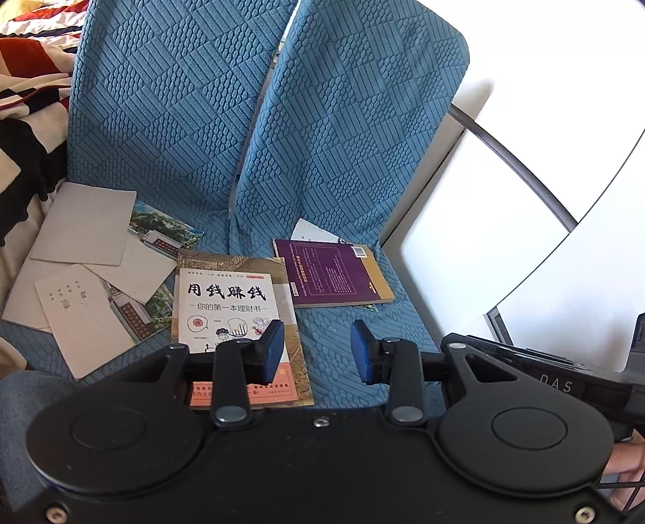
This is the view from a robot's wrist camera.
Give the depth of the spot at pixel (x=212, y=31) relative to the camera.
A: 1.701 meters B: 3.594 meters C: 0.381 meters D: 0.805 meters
C
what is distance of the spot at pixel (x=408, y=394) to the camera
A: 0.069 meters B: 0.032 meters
A
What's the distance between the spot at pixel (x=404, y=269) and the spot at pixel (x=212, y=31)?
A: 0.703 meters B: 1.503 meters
A
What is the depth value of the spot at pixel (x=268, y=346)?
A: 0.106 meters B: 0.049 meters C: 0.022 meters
A
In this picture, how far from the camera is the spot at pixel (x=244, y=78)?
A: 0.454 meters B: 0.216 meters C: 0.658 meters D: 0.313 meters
A
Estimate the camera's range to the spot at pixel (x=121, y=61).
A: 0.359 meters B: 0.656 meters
A
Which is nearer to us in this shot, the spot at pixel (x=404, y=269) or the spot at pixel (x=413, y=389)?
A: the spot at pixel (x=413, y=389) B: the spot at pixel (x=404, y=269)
A
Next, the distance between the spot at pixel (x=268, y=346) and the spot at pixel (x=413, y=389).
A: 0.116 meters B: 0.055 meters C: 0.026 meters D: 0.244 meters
B
